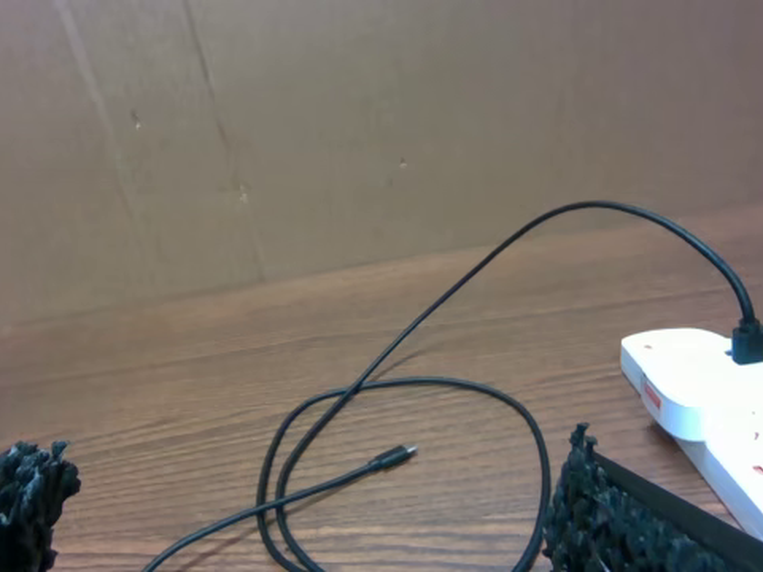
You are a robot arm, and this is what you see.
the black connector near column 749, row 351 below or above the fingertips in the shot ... Above.
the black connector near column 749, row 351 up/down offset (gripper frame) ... Down by 6.9 centimetres.
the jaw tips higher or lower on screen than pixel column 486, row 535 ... Higher.
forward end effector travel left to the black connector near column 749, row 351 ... 15.3 centimetres.
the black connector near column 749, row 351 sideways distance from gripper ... Right by 22.2 centimetres.
